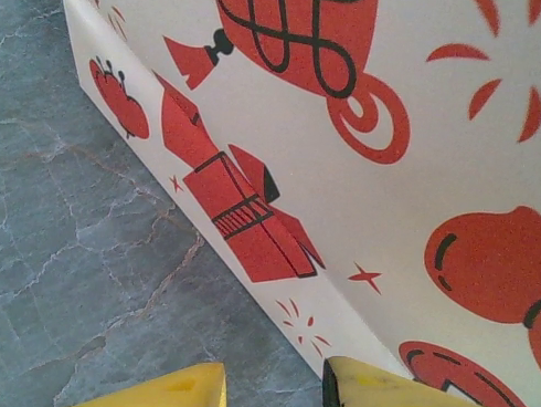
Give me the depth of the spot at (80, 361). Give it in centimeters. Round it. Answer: 15
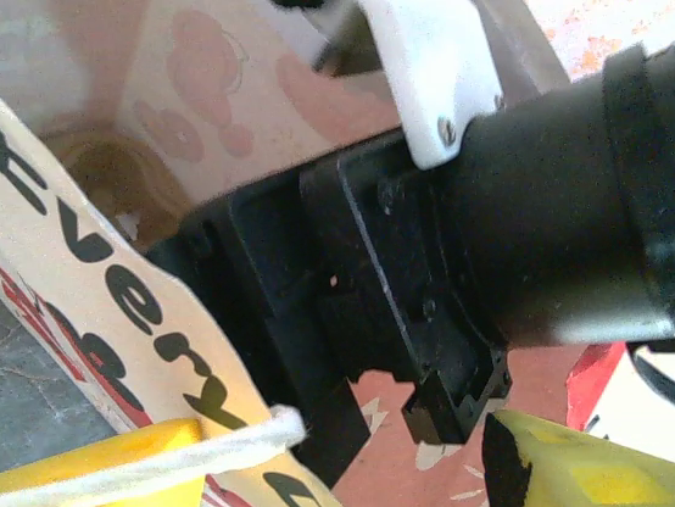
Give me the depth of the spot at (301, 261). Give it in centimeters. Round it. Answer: 9
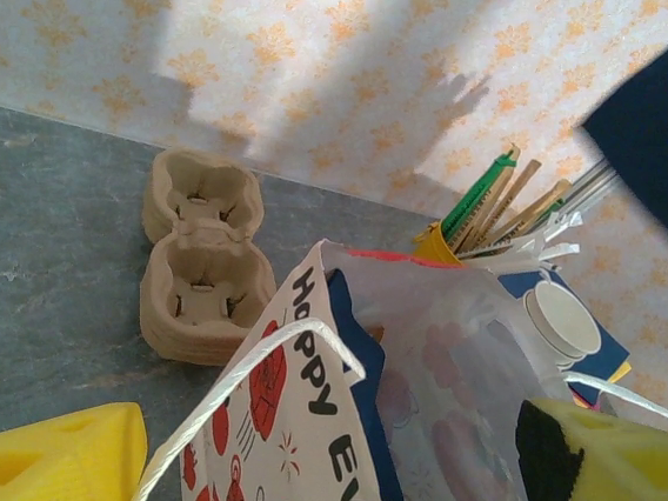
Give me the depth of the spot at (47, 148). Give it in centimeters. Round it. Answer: 49
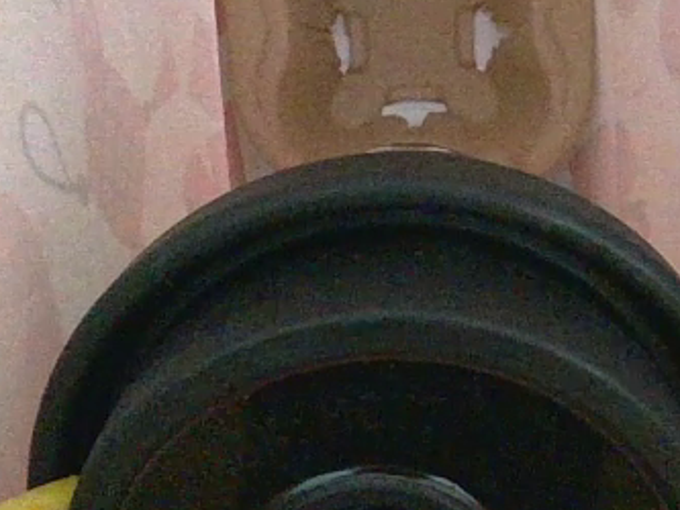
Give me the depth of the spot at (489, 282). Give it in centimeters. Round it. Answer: 8
